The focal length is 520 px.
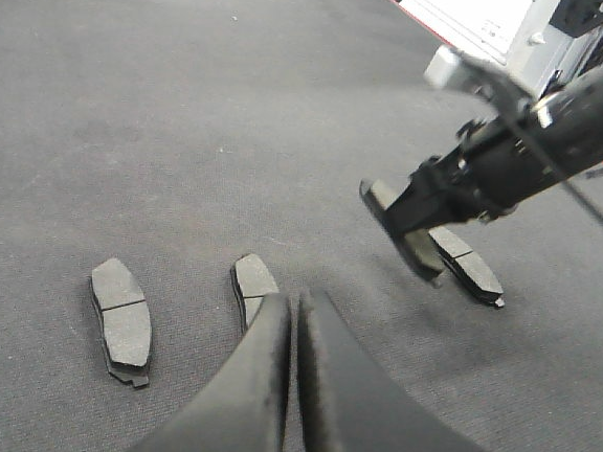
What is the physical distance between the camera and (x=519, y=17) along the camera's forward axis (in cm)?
95.7

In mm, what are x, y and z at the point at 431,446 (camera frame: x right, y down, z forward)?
(16, 28, 68)

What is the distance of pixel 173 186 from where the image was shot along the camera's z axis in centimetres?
51.9

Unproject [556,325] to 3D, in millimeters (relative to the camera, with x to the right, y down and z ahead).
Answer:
(245, 96, 513)

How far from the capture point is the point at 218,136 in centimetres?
60.7

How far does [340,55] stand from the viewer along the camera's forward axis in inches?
34.70

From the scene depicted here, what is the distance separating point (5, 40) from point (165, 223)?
0.384 meters

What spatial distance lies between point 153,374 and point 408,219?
0.747 ft

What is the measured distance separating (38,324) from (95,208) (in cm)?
13.0

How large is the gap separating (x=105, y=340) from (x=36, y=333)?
0.163ft

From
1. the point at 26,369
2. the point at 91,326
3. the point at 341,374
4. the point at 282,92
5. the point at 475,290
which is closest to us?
the point at 341,374

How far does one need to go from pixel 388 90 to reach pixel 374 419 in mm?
800

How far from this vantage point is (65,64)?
0.642 metres

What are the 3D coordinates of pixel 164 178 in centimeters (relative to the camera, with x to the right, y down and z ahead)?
(-14.0, -4.9, 52.6)

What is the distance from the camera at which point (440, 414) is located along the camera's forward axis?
407mm

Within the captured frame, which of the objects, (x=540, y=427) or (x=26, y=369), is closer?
(x=26, y=369)

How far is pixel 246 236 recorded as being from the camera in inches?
19.40

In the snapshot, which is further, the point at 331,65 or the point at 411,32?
the point at 411,32

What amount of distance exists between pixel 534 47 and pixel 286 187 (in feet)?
2.144

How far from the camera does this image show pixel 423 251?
0.427 m

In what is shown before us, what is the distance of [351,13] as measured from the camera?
1066 millimetres

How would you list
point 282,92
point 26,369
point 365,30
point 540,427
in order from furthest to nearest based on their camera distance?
point 365,30 → point 282,92 → point 540,427 → point 26,369

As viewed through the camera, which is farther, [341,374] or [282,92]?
[282,92]
